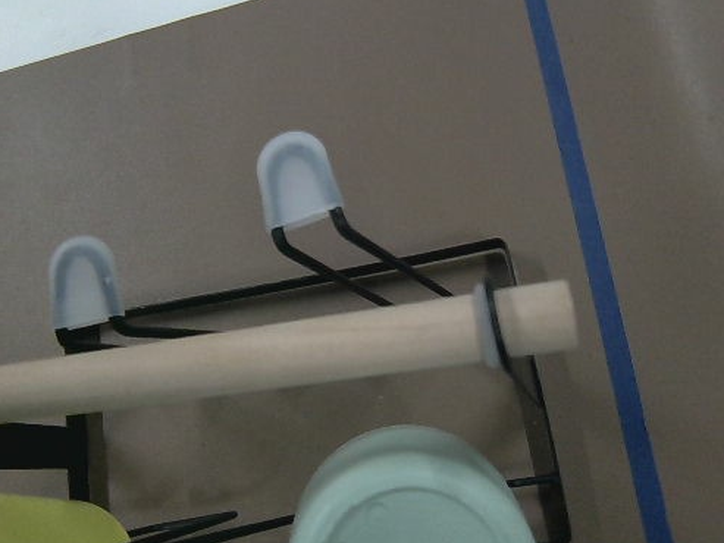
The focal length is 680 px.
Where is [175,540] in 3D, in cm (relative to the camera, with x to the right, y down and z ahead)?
(-8.9, 12.8, 32.4)

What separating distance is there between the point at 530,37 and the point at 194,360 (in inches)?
10.70

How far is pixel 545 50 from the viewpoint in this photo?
342 millimetres

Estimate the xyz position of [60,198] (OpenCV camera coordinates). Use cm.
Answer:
(-17.5, -4.2, 40.0)

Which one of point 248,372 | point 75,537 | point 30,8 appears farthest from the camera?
point 30,8

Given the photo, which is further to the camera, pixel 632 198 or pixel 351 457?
pixel 632 198

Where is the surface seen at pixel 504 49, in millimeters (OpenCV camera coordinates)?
(73, -114, 348)

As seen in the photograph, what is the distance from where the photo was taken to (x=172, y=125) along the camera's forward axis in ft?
1.288

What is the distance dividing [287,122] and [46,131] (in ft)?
0.515

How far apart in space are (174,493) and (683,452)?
234mm

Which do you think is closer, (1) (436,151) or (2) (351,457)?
(2) (351,457)

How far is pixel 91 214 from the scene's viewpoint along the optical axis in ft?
1.285

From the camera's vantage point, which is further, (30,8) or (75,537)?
(30,8)

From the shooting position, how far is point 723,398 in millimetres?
281

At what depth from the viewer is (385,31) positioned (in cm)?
37.0

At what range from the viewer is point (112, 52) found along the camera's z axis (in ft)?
1.375

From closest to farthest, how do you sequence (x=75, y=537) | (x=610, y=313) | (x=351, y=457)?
(x=351, y=457)
(x=75, y=537)
(x=610, y=313)

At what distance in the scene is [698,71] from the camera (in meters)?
0.318

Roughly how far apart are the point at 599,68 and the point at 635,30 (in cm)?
2.5

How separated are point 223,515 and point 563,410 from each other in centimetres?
16.5

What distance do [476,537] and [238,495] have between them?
0.657 feet

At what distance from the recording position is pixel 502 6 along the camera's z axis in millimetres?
355

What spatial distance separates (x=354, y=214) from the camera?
0.348 meters
